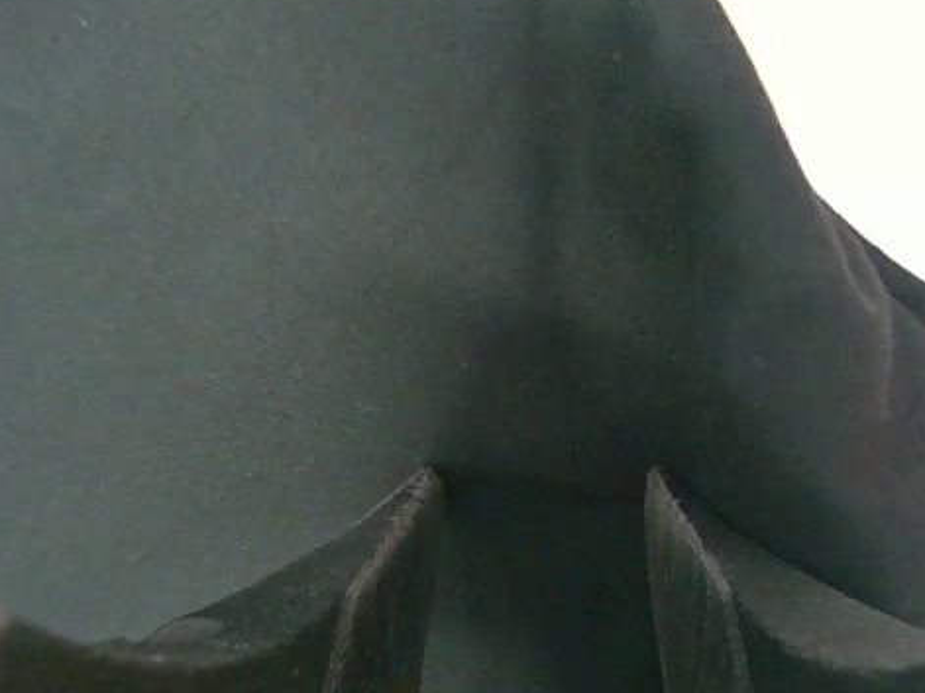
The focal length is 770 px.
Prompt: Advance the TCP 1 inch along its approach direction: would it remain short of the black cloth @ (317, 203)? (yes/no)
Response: yes

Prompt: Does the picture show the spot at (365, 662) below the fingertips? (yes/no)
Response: yes

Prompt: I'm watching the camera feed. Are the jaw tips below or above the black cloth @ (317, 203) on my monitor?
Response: below

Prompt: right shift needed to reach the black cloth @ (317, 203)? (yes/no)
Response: no

